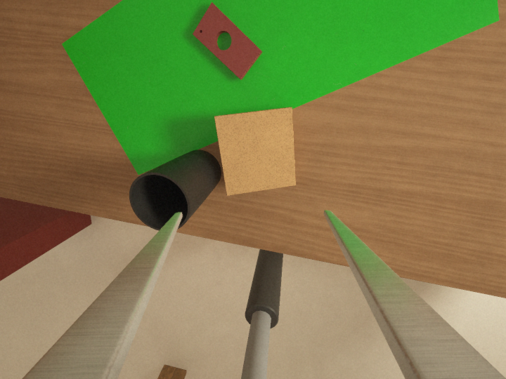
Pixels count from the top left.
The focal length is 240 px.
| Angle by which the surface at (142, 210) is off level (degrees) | 90° |
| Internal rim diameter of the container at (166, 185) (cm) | 9 cm |
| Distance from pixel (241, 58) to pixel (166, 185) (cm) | 27 cm |
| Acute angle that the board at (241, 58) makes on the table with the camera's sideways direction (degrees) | 41° |
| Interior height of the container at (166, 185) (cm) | 17 cm |
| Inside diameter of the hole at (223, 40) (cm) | 3 cm |
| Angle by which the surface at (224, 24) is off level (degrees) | 0° |
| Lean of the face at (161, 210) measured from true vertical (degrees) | 0° |
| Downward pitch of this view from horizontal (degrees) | 67° |
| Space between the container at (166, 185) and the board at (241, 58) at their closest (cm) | 16 cm |
